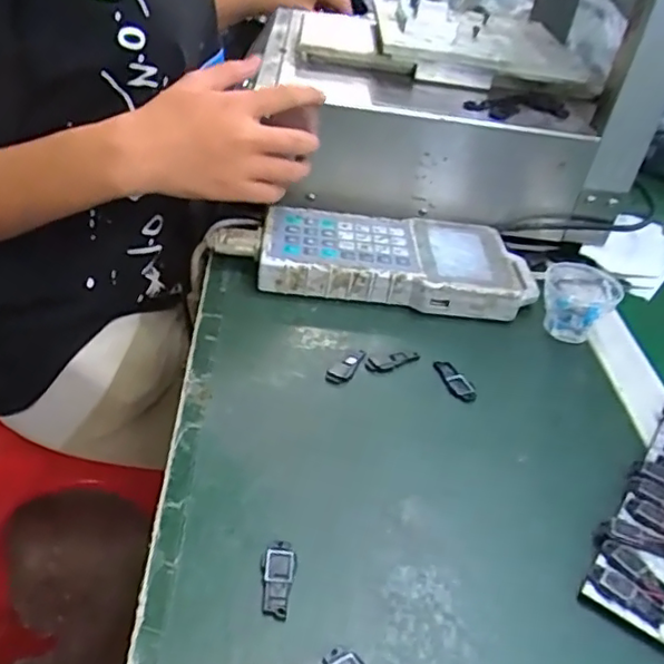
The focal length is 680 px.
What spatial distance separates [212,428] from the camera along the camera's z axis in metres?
0.405

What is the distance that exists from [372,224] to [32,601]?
2.883ft

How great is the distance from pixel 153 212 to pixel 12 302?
0.490ft

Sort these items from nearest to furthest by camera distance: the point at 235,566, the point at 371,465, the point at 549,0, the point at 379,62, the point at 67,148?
the point at 235,566
the point at 371,465
the point at 67,148
the point at 379,62
the point at 549,0

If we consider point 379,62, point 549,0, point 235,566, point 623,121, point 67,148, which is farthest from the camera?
point 549,0

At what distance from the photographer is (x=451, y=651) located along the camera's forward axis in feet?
1.029

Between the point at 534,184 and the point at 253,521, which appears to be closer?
the point at 253,521

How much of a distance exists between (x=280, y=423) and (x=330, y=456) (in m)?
0.037

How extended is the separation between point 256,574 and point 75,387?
15.38 inches

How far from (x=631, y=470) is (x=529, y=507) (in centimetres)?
7.3

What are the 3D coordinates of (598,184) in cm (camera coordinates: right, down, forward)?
(22.8, -12.6, 58.2)

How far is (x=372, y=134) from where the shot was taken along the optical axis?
22.11 inches

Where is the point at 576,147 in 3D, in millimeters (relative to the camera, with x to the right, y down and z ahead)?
(203, -153, 566)

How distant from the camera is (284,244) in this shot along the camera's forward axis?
524 millimetres

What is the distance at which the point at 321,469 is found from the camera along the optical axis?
0.391 meters

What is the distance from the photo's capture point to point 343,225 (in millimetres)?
553

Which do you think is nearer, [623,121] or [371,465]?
[371,465]

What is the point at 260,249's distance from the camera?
0.519 m

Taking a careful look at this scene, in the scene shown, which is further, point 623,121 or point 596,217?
point 596,217

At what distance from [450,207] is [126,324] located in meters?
0.326

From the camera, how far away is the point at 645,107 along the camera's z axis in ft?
1.753

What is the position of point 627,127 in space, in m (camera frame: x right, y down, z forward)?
(0.238, -0.164, 0.547)

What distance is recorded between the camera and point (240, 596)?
0.322m
